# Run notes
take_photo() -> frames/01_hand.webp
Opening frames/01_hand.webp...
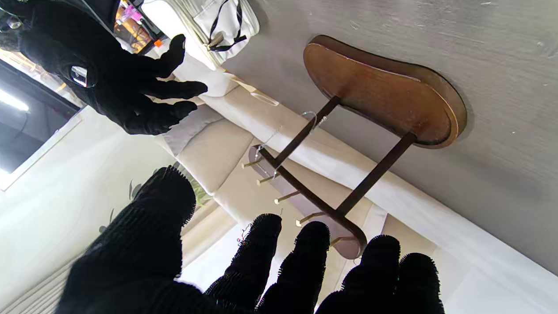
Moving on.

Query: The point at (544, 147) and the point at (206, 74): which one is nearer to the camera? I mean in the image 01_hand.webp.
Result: Going with the point at (544, 147).
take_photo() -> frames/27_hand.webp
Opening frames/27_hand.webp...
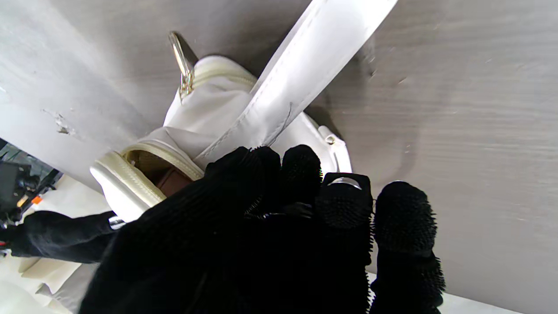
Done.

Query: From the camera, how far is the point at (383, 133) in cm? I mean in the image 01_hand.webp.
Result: 39.3 centimetres from the camera.
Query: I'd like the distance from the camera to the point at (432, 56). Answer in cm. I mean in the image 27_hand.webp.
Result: It's 11.9 centimetres away.
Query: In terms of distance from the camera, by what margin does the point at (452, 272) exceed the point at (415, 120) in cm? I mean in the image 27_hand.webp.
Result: Something like 19.2 centimetres.
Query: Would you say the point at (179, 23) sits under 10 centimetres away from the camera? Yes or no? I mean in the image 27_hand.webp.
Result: no
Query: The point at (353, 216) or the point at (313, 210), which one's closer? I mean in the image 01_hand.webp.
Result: The point at (313, 210) is closer to the camera.
